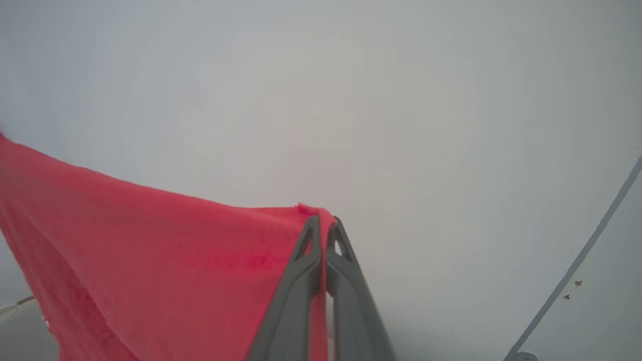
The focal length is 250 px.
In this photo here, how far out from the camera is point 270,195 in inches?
19.65

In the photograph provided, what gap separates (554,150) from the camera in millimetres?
354

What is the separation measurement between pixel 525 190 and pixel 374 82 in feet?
0.93

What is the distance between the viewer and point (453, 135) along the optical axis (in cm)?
38.9

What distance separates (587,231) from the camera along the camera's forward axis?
0.37m

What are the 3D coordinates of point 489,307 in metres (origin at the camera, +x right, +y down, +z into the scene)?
(0.323, 0.245, 0.466)

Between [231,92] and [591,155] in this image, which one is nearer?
[591,155]

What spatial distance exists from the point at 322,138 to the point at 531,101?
31.0 centimetres

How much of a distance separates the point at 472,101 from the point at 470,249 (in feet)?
0.81

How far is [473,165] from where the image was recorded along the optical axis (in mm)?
386

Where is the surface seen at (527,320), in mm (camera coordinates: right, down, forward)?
(394, 268, 458)

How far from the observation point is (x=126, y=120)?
0.53m

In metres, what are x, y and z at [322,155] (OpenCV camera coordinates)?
(0.004, -0.042, 0.428)

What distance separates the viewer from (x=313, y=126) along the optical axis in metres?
0.42

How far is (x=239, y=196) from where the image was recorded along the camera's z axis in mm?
524

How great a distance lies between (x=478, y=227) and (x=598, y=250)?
0.675 ft

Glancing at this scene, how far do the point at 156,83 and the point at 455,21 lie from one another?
0.53 m

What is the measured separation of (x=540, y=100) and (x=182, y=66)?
60.6cm

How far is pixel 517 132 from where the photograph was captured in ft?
1.20

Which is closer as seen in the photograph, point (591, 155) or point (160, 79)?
point (591, 155)
